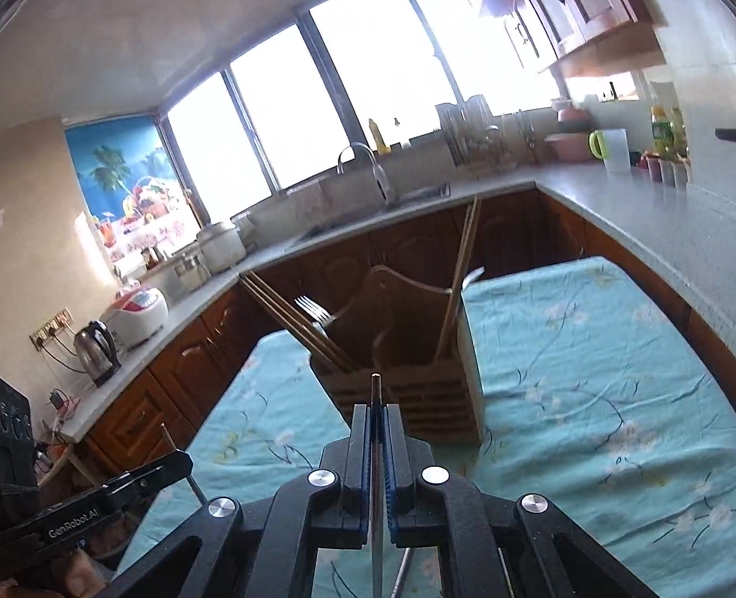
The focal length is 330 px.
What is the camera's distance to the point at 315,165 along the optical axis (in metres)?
1.957

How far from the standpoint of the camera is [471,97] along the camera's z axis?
1343mm

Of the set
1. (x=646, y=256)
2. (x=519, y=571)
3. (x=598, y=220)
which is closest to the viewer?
(x=519, y=571)

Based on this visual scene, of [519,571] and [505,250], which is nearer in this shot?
[519,571]

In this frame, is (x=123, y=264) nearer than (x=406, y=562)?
No

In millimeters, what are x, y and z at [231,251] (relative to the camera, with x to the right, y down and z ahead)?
(-823, -300, 1840)

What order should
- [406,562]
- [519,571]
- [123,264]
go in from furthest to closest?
1. [123,264]
2. [406,562]
3. [519,571]

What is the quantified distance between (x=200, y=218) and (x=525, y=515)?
2638 millimetres

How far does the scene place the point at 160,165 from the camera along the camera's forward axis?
1.903 m

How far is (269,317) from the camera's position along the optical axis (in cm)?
170.5

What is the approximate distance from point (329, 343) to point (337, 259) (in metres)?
1.108

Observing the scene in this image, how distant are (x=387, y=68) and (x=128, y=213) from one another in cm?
180.9

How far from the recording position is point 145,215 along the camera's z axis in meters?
1.740

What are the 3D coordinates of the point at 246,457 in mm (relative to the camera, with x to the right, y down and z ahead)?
(-175, 221, 400)

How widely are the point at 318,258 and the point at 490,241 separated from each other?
0.732 metres

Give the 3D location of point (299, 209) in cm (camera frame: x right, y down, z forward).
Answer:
(-41.6, -54.6, 189.9)

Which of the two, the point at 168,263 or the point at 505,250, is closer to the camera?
the point at 505,250

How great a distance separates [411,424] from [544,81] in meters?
2.005

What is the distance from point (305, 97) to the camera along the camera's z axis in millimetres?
1756

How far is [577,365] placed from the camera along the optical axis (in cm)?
32.4

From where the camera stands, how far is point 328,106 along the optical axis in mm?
1759

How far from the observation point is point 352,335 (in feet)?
1.105

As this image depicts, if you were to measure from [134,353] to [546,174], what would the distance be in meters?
1.807
